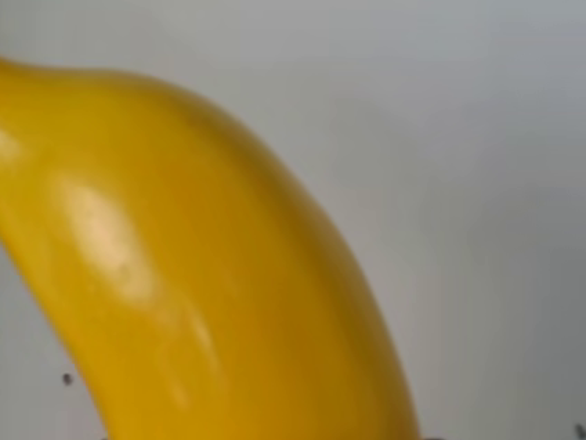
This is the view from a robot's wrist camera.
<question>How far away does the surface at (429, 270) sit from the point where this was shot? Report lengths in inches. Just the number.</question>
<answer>8.0</answer>
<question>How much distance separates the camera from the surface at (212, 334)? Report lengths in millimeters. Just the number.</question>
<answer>81</answer>
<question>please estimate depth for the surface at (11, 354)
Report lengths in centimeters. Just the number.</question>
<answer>19.5</answer>
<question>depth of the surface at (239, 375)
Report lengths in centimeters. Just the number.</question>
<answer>8.0</answer>
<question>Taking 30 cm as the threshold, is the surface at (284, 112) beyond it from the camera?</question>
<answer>no</answer>
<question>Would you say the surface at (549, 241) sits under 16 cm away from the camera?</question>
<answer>no</answer>
